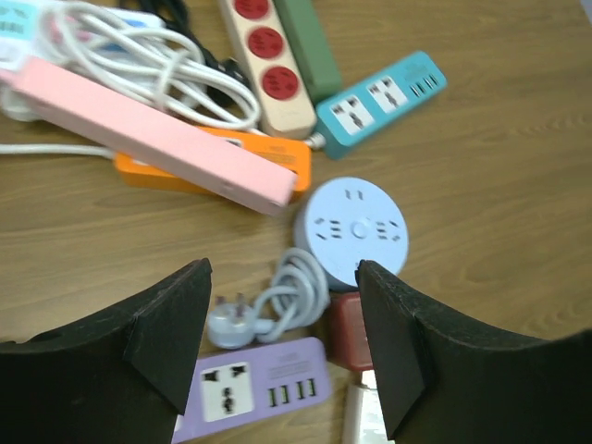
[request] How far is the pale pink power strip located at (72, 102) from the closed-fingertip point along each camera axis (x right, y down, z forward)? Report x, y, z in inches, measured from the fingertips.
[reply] (-5.7, -3.9, 3.5)
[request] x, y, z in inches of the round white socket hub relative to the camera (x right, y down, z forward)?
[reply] (1.7, -0.2, 12.3)
